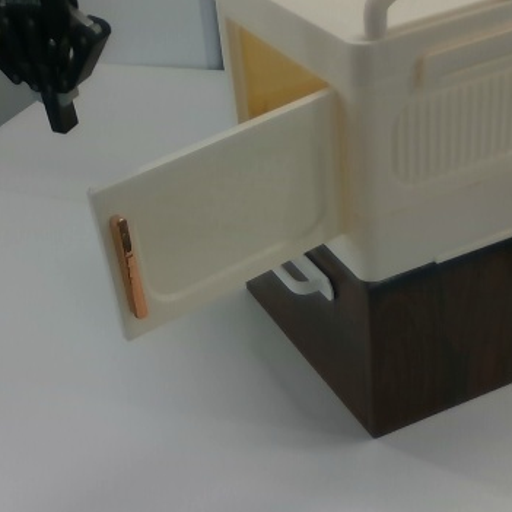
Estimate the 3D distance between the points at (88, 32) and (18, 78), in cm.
9.3
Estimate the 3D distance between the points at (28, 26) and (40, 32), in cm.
1.0
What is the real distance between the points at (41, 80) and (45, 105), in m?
0.02
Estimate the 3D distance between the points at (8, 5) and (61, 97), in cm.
8.2
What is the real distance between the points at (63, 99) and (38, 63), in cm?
3.8
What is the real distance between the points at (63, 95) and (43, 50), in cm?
4.5
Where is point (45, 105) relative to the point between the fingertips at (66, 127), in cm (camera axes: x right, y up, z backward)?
-1.4, 1.5, 1.9
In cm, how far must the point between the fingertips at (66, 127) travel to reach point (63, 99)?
3.3
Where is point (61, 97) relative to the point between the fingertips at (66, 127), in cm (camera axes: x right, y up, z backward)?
0.1, 2.0, 2.9
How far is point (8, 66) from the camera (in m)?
0.72
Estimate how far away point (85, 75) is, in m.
0.71
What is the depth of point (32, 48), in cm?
68.8
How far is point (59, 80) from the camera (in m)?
0.71
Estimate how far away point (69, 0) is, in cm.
66.8
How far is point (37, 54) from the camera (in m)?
0.69
